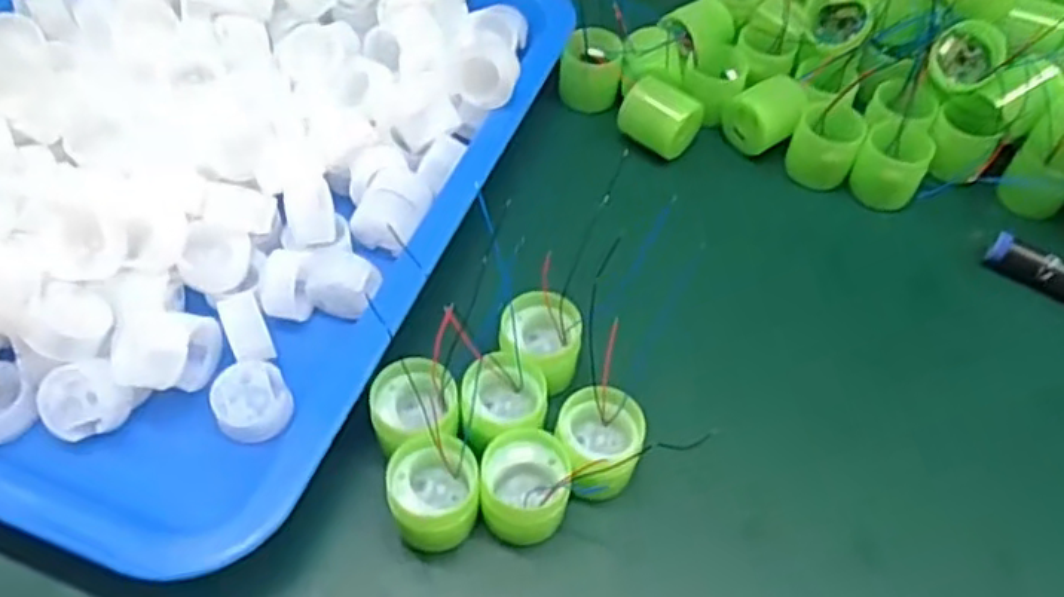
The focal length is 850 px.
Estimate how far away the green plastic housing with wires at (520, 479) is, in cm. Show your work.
Edge pixels: (525, 428), (525, 546)
Real size ≈ 4.0 cm
Apparent size = 546 − 428 = 118 px
Depth = focal length × real size / apparent size = 850 × 4.0 / 118 = 28.8 cm
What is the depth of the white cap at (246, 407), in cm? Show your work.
Edge pixels: (209, 402), (294, 402)
Real size ≈ 3.0 cm
Apparent size = 294 − 209 = 85 px
Depth = focal length × real size / apparent size = 850 × 3.0 / 85 = 30.0 cm
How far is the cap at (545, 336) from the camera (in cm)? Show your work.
Edge pixels: (550, 291), (551, 395)
Real size ≈ 3.8 cm
Apparent size = √((551 − 550)² + (395 − 291)²) = 104 px
Depth = focal length × real size / apparent size = 850 × 3.8 / 104 = 31.1 cm
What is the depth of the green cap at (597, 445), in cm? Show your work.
Edge pixels: (595, 385), (596, 501)
Real size ≈ 4.0 cm
Apparent size = √((596 − 595)² + (501 − 385)²) = 116 px
Depth = focal length × real size / apparent size = 850 × 4.0 / 116 = 29.3 cm
